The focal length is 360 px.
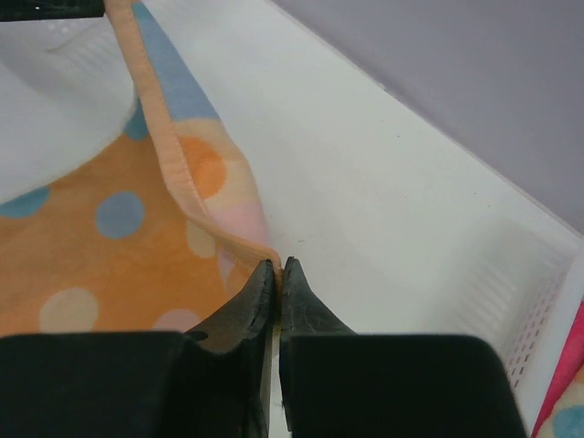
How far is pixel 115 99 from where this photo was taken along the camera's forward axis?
14.16 inches

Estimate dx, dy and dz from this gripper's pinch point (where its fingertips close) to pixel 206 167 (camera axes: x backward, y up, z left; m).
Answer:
(-0.051, 0.049, 0.043)

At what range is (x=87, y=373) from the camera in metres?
0.032

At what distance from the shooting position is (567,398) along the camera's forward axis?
0.850ft

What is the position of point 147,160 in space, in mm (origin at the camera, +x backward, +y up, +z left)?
(-338, 58, 138)

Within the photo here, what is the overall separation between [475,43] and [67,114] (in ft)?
1.248

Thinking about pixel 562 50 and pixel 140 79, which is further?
pixel 562 50

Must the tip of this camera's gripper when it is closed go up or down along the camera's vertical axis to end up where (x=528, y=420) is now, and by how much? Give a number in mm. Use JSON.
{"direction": "down", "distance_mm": 94}

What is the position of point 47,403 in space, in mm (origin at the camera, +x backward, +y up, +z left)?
(-30, -15, 21)

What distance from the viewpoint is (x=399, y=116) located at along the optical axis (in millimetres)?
388

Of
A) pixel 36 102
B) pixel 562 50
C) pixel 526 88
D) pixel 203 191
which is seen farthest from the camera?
pixel 36 102

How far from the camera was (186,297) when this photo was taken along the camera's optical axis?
0.301 meters

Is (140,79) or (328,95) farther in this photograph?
(328,95)

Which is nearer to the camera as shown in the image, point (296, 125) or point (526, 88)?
point (526, 88)

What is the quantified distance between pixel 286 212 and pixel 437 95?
194mm

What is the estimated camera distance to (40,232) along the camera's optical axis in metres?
0.307

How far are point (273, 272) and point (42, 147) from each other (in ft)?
1.065

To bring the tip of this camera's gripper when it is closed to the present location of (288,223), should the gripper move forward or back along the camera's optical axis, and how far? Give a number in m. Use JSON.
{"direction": "forward", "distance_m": 0.187}

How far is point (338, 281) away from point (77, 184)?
253 millimetres

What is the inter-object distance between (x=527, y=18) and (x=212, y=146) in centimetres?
24.7

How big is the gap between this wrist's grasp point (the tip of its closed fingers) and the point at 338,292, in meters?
0.183

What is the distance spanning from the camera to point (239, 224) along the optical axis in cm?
18.6

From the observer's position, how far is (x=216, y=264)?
311 millimetres

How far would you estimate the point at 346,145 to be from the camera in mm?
369

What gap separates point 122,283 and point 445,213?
30.5 centimetres

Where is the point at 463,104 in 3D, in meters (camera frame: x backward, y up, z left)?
(-0.349, 0.114, -0.165)

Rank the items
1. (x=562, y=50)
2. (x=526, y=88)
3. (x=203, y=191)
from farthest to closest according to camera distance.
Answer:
(x=526, y=88) → (x=562, y=50) → (x=203, y=191)
